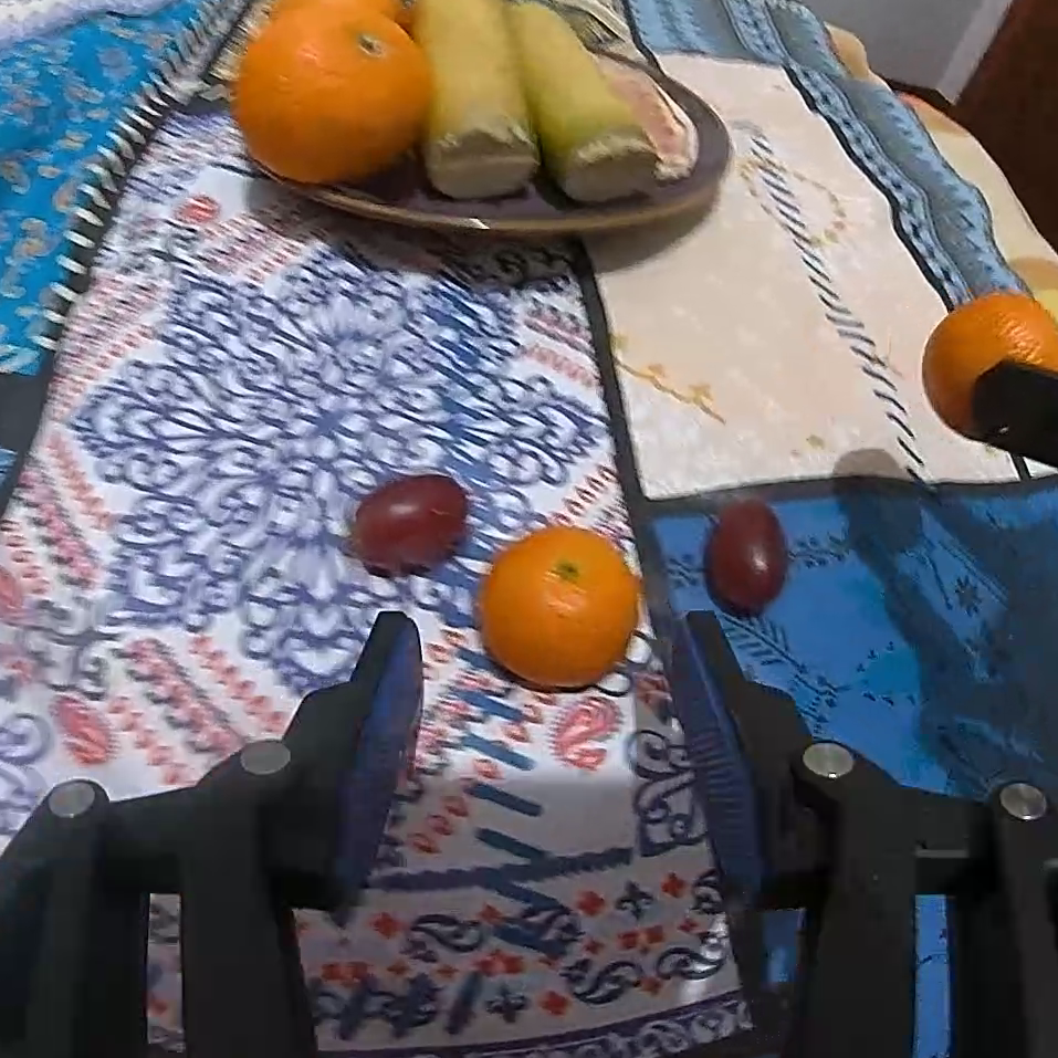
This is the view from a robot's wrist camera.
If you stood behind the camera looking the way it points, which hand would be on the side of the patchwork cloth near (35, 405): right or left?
Left.

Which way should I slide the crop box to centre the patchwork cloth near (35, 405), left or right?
Left.

